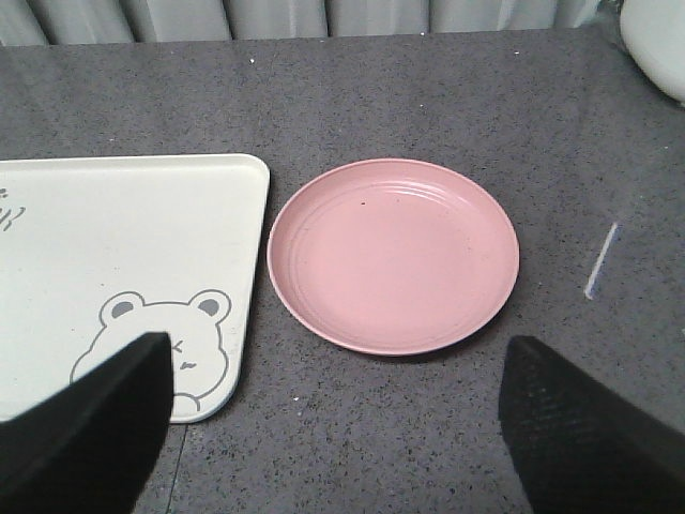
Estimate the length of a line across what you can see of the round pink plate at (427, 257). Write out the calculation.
Real size ≈ 19.8 cm
Edge pixels: (268, 257), (518, 257)
Apparent size = 518 - 268 = 250 px
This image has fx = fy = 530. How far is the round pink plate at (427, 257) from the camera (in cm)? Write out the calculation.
Distance = focal length × real size / apparent size = 530 × 19.8 / 250 = 42.0 cm
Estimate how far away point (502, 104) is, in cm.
58.9
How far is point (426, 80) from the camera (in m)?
0.63
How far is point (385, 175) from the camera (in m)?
0.49
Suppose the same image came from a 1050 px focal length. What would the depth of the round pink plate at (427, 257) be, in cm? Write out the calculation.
Distance = focal length × real size / apparent size = 1050 × 19.8 / 250 = 83.2 cm
